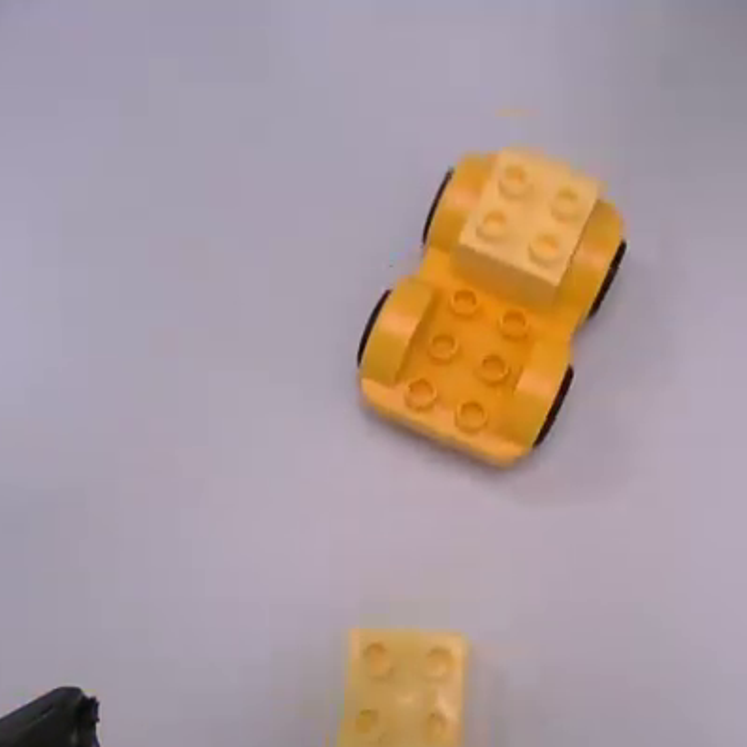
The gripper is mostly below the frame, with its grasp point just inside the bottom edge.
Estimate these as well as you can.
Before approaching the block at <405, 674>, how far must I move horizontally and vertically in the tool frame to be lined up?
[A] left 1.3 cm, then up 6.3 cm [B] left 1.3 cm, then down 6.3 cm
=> B
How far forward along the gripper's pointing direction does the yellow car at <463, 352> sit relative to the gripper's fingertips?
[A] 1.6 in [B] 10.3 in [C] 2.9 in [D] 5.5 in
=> D
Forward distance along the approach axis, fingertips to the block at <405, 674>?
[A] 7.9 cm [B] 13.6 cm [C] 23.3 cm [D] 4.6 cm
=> A
